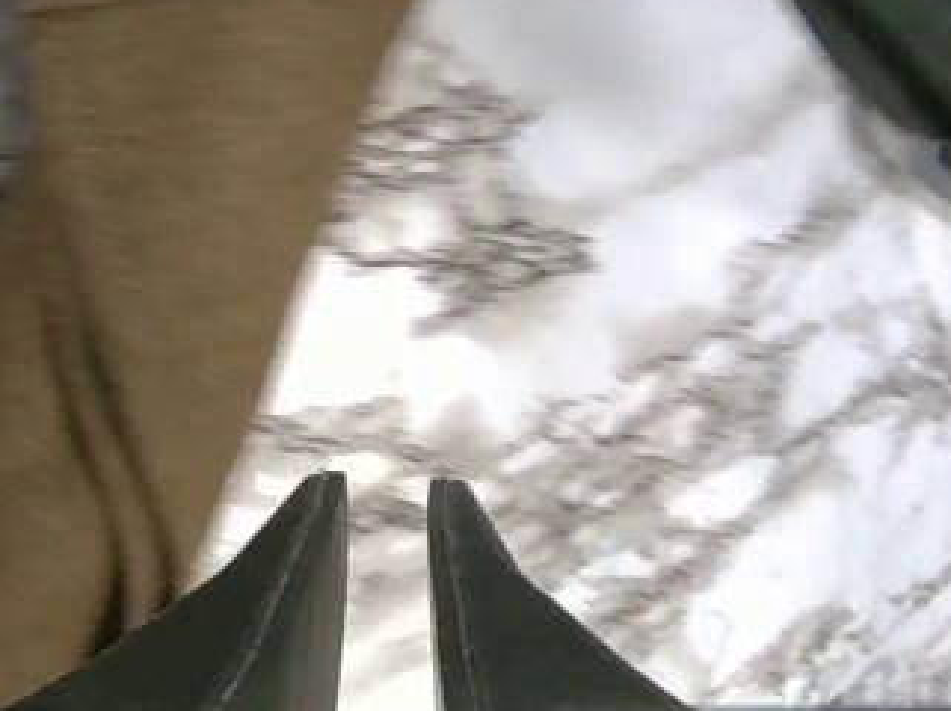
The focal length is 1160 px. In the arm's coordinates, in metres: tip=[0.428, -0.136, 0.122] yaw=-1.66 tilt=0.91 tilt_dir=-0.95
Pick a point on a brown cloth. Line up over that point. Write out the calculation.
Brown cloth: at (211, 28)
Spot straight below the gripper: (100, 366)
Gap right in the image ≈ 0.023 m
Gap up in the image ≈ 0.055 m
Image right, in the arm's axes = (cos(yaw), sin(yaw)) = (cos(-1.66), sin(-1.66)) = (-0.089, -0.996)
Image up, in the arm's axes = (-sin(yaw), cos(yaw)) = (0.996, -0.089)
Move = gap right × image right + gap up × image up = 0.023 × (-0.089, -0.996) + 0.055 × (0.996, -0.089) = (0.053, -0.028) m
Target = tip + move = (0.428, -0.136) + (0.053, -0.028) = (0.481, -0.164) m
Distance to move = √(0.053² + (-0.028)²) = 0.060 m
Lined up before the move (within 0.02 m)? 0.060 ≥ 0.02, so no
